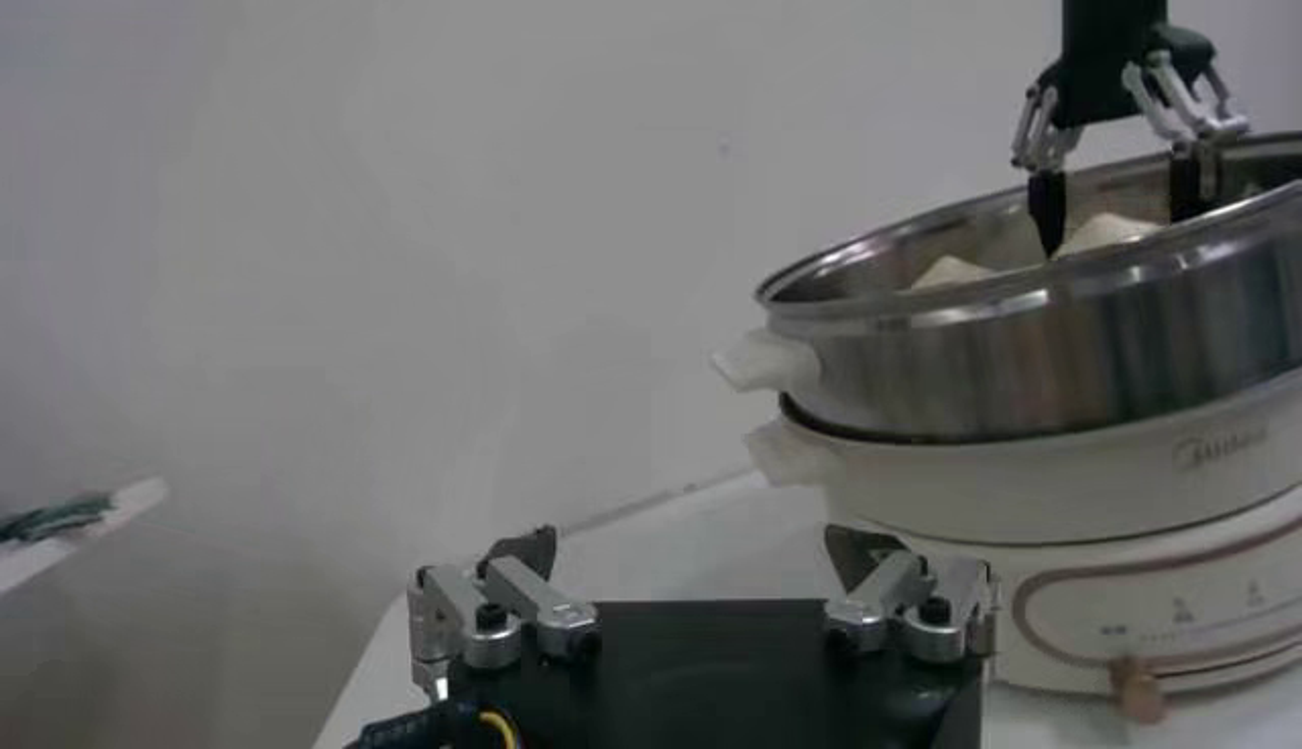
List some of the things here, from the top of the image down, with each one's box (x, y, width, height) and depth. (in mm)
1. stainless steel steamer pot: [720, 134, 582, 310], 282 mm
2. white electric cooker: [714, 136, 588, 582], 268 mm

